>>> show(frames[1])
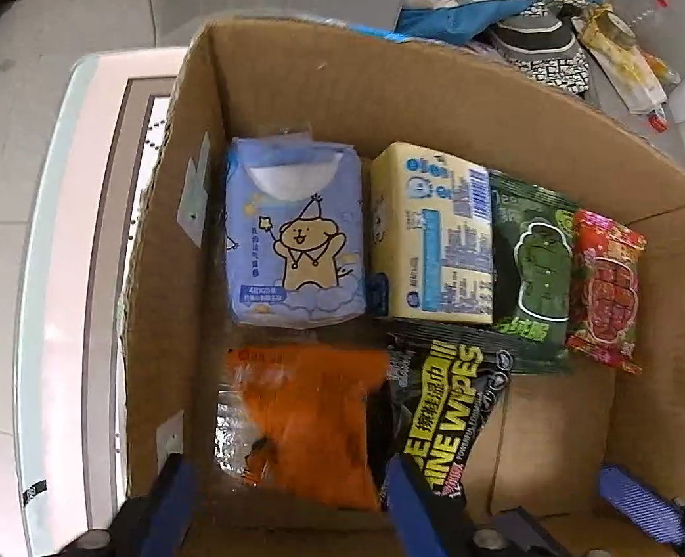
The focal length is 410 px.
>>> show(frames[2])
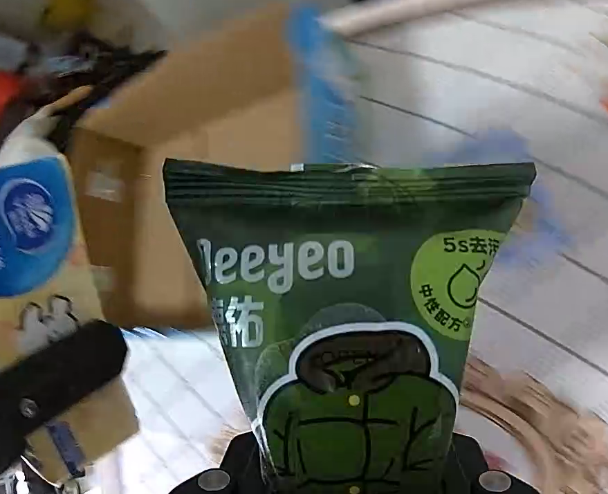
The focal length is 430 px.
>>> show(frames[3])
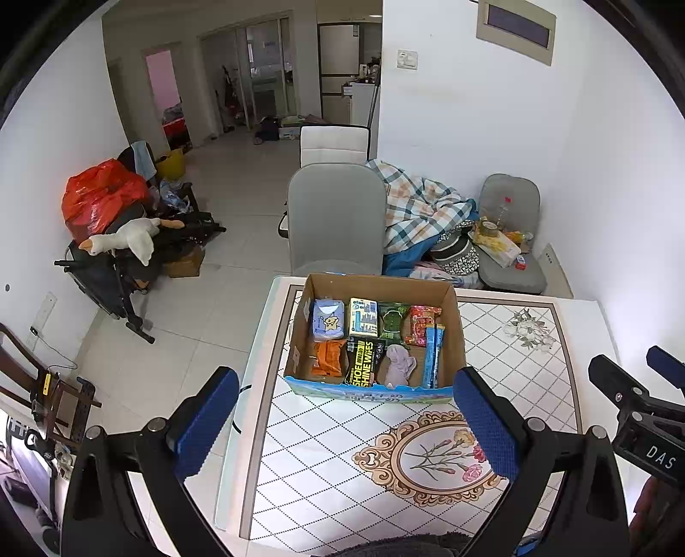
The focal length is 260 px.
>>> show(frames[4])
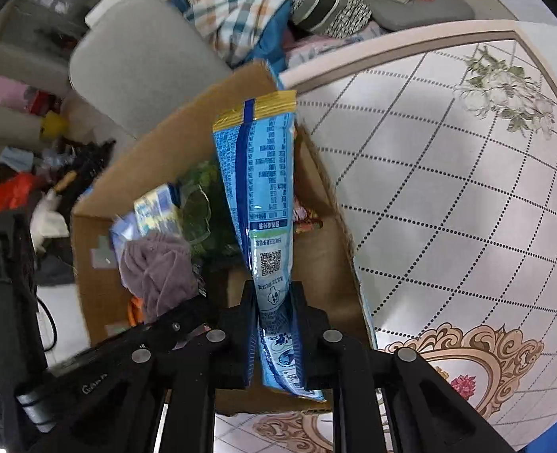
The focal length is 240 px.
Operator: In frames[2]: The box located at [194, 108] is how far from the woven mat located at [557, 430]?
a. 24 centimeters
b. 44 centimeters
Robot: b
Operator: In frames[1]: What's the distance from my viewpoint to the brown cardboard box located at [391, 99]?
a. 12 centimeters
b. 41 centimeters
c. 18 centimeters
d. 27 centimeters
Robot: c
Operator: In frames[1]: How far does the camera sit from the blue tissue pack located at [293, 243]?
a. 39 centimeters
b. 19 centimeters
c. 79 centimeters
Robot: b
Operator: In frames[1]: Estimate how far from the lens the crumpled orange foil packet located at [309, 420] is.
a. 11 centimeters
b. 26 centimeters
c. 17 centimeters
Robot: c
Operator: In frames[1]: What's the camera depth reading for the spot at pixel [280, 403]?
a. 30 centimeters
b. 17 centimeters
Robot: b
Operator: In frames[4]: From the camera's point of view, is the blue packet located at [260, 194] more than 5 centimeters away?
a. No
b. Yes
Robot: b
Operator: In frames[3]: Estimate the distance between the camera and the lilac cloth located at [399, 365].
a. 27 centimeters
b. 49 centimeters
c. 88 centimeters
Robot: b
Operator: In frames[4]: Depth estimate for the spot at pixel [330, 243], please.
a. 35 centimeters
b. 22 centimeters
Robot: b
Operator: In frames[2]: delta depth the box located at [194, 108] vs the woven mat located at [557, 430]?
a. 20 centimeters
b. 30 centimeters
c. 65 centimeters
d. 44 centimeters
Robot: a
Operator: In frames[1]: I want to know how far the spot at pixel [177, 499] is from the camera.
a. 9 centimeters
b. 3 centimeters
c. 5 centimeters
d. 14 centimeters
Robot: a
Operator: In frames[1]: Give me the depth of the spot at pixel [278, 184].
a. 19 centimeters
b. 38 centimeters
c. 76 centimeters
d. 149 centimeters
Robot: a
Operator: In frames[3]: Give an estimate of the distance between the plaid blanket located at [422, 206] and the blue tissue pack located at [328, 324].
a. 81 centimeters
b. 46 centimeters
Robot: a
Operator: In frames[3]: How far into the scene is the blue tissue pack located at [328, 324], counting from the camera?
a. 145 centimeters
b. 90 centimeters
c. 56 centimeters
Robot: c
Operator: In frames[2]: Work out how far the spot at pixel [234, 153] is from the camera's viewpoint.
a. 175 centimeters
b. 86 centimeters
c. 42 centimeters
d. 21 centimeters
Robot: c
